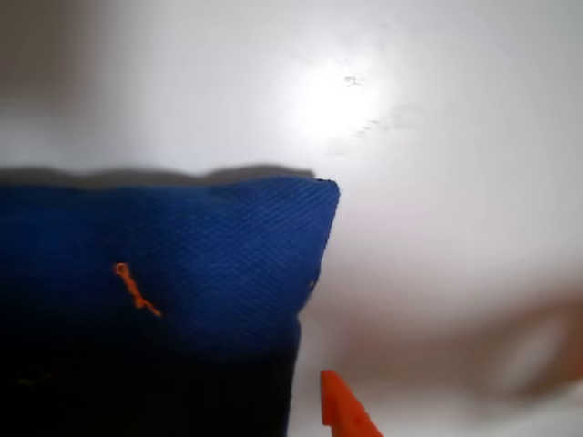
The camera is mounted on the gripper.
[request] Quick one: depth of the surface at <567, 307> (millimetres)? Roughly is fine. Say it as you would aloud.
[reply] one hundred twenty-seven millimetres
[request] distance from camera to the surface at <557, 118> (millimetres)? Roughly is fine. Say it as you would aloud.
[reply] one hundred millimetres
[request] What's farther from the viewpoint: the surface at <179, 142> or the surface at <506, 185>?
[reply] the surface at <506, 185>
